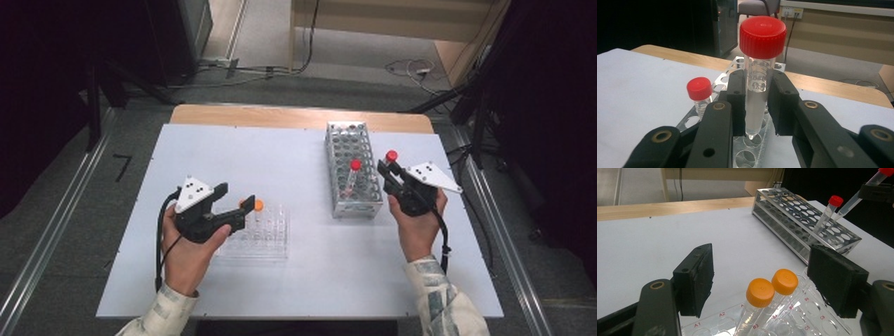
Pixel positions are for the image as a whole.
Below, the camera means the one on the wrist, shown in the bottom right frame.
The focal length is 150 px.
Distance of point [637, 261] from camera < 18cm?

no

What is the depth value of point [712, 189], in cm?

220.7

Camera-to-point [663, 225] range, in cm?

33.3

